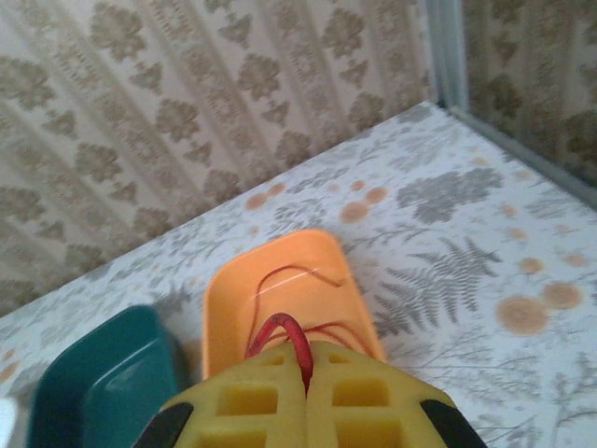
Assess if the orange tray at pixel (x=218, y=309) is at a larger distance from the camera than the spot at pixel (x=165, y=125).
No.
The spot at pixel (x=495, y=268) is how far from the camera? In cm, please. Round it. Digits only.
37
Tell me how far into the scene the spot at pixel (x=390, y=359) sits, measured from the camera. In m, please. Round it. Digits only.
0.35
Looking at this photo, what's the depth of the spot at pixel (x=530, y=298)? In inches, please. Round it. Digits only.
13
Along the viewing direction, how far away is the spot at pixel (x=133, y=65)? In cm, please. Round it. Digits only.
49
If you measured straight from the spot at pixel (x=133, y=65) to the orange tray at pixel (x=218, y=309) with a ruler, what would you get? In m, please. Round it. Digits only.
0.35
